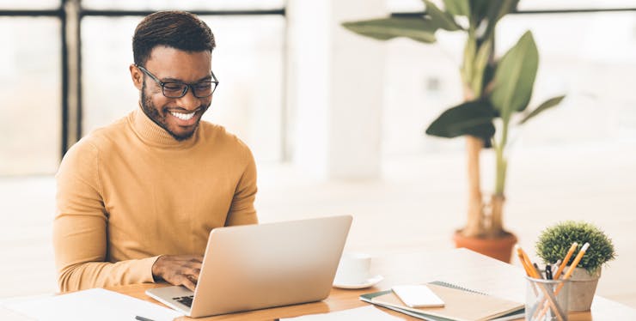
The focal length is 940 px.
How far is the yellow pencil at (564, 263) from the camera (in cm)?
187.3
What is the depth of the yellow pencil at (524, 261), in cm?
182.2
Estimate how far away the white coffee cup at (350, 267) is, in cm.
216.2
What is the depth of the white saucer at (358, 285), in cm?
213.9
